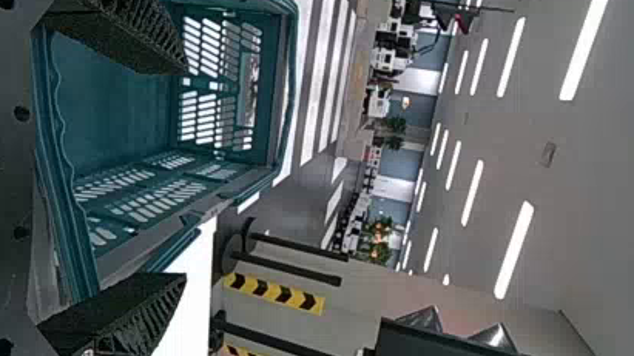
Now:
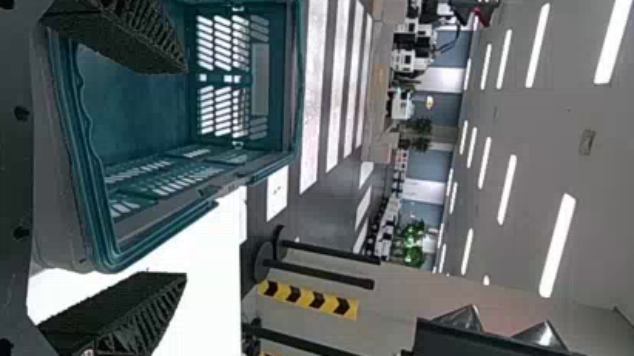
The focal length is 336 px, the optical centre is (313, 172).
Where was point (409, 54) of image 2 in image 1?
[389, 53]
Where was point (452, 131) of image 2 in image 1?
[425, 132]
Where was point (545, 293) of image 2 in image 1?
[499, 295]
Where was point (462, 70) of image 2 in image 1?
[438, 73]
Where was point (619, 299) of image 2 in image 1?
[564, 303]
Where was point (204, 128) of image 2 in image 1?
[184, 135]
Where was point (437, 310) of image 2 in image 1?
[399, 309]
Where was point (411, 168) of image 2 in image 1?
[382, 166]
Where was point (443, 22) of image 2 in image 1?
[424, 24]
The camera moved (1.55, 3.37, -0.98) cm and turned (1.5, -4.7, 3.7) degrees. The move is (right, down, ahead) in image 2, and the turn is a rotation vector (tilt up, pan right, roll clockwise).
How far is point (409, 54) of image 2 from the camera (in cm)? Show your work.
Same point in image 1: (389, 53)
Lens distortion: small
Without the rotation = (389, 53) rotated by (-1.5, 4.7, -3.7) degrees = (410, 55)
Parallax in x = 410 - 409 = 1 px, too small to triangulate
Depth: about 837.0 cm
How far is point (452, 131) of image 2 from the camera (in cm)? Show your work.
Same point in image 1: (425, 132)
Lens distortion: small
Without the rotation = (425, 132) rotated by (-1.5, 4.7, -3.7) degrees = (453, 132)
Parallax in x = 453 - 452 = 1 px, too small to triangulate
Depth: about 1265.5 cm
